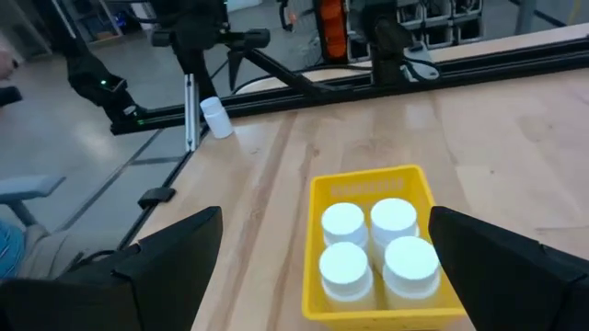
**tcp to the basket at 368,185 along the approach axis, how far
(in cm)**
18.9

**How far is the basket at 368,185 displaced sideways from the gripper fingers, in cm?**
right by 6.5

